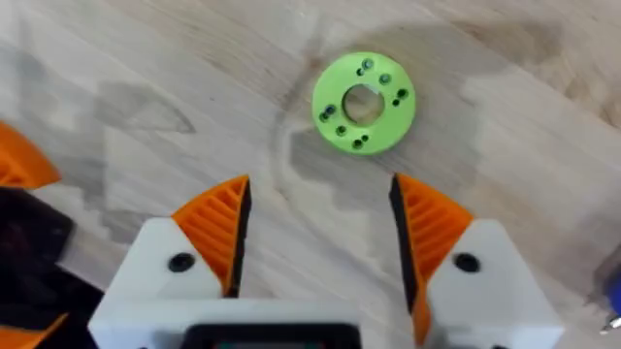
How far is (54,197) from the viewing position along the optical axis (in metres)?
0.404

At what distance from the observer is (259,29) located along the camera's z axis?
32.1 centimetres

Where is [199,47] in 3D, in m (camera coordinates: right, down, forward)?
(-0.108, -0.115, 0.334)

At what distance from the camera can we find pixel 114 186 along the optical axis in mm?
389

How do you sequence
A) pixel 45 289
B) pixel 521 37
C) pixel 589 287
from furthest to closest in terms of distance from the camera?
1. pixel 45 289
2. pixel 589 287
3. pixel 521 37

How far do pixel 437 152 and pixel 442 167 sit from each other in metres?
0.015

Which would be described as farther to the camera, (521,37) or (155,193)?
(155,193)

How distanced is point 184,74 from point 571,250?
0.406 metres

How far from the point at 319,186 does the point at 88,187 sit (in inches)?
10.20

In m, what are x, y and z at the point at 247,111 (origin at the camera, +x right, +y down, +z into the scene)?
(-0.065, -0.056, 0.343)

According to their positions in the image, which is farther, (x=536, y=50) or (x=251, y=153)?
(x=251, y=153)

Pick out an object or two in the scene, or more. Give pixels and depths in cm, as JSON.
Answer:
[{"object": "green disc", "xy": [364, 103], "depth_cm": 32.4}]

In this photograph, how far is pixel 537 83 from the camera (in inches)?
11.79

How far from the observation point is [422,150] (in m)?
0.329

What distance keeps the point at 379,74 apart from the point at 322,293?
0.240 metres

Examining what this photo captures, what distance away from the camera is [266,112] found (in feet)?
1.119

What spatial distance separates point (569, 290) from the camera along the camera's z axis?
0.349m

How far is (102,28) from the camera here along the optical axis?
343 mm
